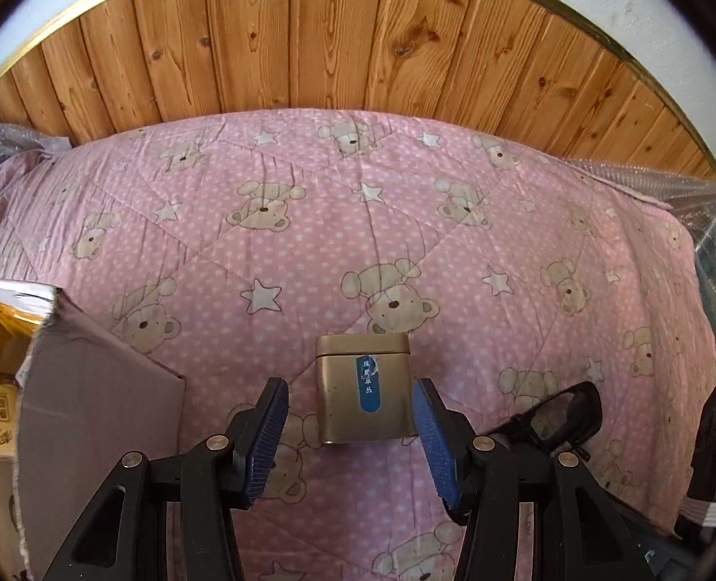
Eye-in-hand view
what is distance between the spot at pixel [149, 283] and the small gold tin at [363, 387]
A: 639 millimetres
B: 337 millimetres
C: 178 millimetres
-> C: 178 millimetres
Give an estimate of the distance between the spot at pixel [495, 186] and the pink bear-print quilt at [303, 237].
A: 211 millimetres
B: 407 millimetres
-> A: 211 millimetres
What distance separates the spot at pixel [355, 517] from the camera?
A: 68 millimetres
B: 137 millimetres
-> B: 137 millimetres
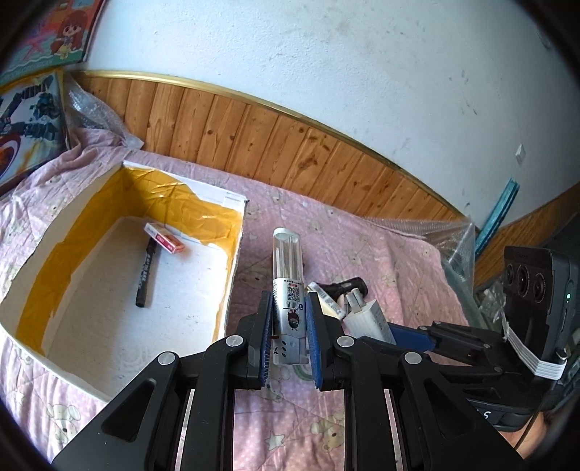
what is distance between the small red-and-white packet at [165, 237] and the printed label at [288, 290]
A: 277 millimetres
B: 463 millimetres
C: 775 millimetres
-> A: 277 millimetres
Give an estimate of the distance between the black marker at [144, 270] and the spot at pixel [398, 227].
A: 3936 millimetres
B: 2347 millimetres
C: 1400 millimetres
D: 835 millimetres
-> D: 835 millimetres
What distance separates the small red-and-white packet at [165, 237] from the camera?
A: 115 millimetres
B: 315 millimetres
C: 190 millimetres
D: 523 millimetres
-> B: 315 millimetres
